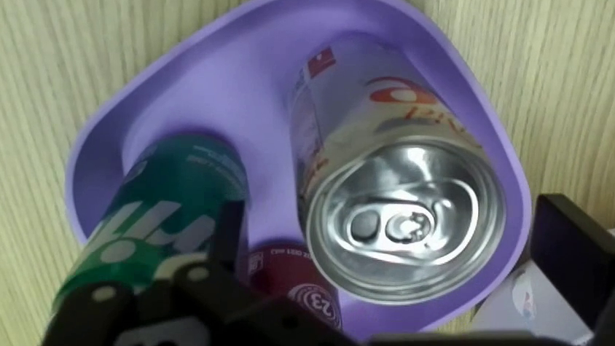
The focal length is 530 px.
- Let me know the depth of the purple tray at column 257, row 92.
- about 23.6 cm
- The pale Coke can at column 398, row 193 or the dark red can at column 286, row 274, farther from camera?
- the dark red can
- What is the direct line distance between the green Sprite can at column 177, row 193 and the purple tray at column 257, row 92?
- about 6.5 cm
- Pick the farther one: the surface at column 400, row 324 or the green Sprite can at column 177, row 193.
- the surface at column 400, row 324
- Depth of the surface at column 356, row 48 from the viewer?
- about 21.0 cm
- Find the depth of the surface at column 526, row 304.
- about 24.1 cm
